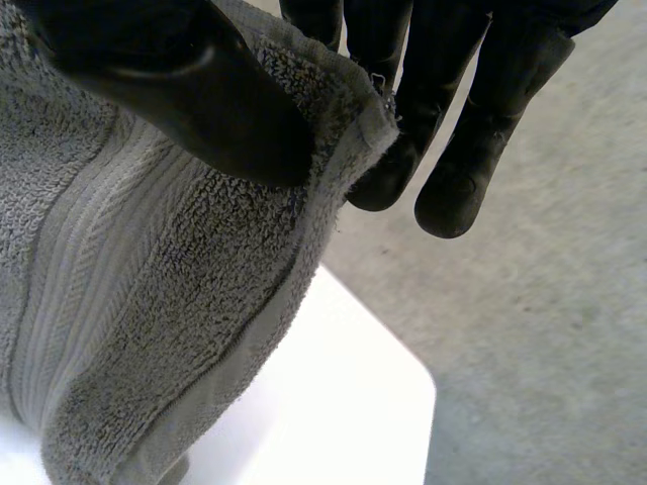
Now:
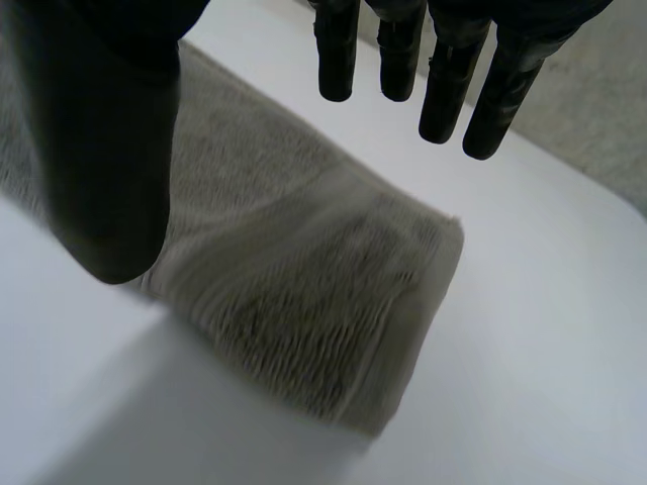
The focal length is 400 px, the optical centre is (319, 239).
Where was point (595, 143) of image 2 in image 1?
[410, 319]
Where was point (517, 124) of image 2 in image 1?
[354, 288]
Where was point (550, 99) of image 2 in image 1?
[380, 275]
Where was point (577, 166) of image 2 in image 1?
[396, 333]
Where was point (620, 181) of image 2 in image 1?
[425, 353]
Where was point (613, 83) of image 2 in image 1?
[425, 277]
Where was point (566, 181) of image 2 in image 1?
[377, 351]
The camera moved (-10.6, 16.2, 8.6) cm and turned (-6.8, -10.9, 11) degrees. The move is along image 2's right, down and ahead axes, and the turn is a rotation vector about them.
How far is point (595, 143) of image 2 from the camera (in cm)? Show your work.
In image 1: (410, 319)
Lens distortion: small
Without the rotation = (410, 319) rotated by (6.8, 10.9, -11) degrees = (502, 247)
Shift in y = 247 - 143 = 104 px
Pixels from centre = 247 - 239 = 8 px
Depth = (focal length * move down - pixels from centre * move ahead) / shift = (400 * 16.2 - 8 * 8.6) / 104 = (6480 - 68.8) / 104 = 6411.2 / 104 = 61.6 cm
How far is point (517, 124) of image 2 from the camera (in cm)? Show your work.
In image 1: (354, 288)
Lens distortion: small
Without the rotation = (354, 288) rotated by (6.8, 10.9, -11) degrees = (437, 226)
Shift in y = 226 - 124 = 102 px
Pixels from centre = 226 - 239 = -13 px
Depth = (focal length * move down - pixels from centre * move ahead) / shift = (400 * 16.2 - (-13) * 8.6) / 102 = (6480 - (-111.8)) / 102 = 6591.8 / 102 = 64.6 cm
